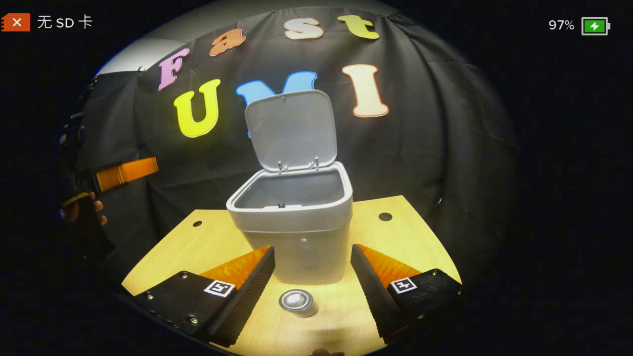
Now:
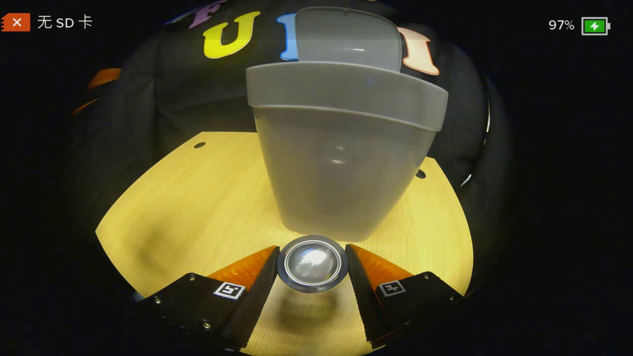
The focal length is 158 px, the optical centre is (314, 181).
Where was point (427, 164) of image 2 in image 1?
[392, 204]
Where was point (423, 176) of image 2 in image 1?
[389, 217]
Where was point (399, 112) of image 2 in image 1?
[315, 225]
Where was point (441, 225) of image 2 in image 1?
[410, 255]
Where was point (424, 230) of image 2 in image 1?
hidden
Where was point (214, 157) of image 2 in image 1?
[214, 235]
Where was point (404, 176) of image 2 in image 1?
[337, 248]
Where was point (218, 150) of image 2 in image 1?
[216, 228]
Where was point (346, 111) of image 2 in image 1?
[287, 230]
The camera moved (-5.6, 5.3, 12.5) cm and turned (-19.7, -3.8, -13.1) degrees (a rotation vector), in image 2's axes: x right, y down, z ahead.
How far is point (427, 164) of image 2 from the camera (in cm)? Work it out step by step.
In image 1: (392, 204)
Lens distortion: too large to triangulate
Estimated depth ≈ 50.1 cm
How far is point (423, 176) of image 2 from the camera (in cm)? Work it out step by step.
In image 1: (389, 217)
Lens distortion: too large to triangulate
Estimated depth ≈ 43.8 cm
